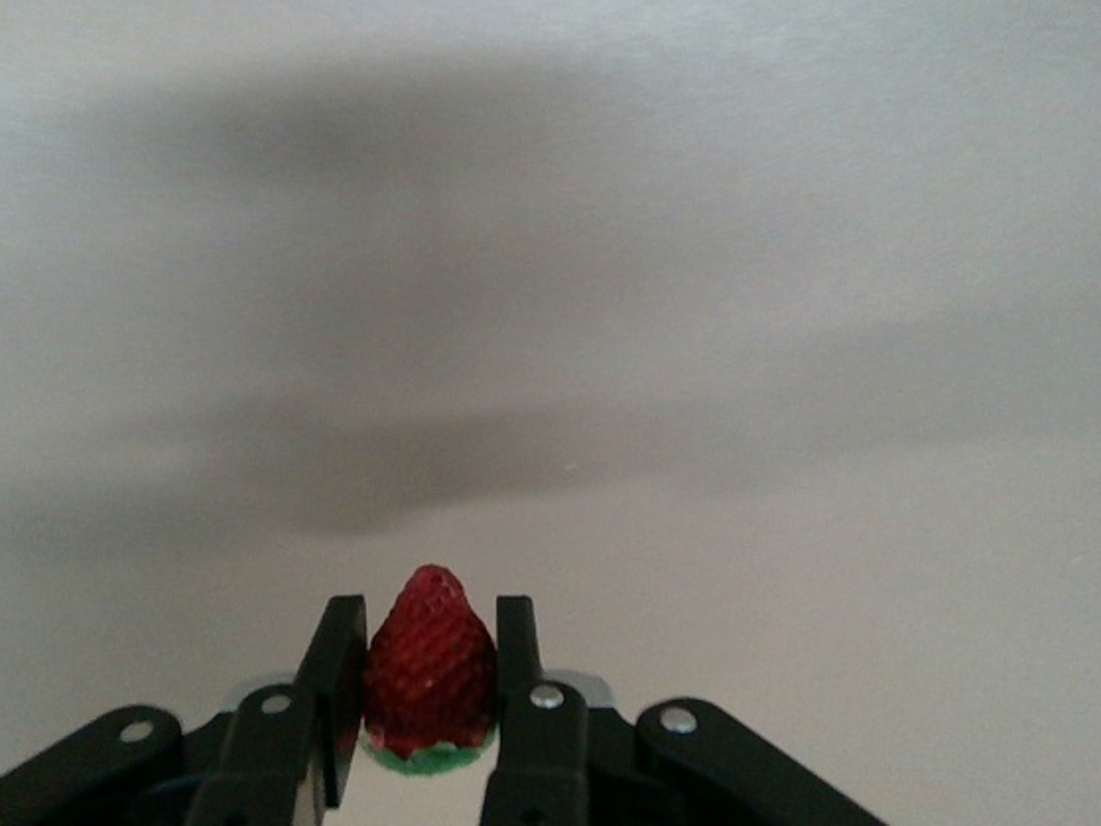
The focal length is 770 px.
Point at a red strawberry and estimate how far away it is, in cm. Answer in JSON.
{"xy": [430, 657], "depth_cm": 13.7}
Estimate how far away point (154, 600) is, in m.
0.275
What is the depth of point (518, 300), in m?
0.227
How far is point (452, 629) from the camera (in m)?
0.143
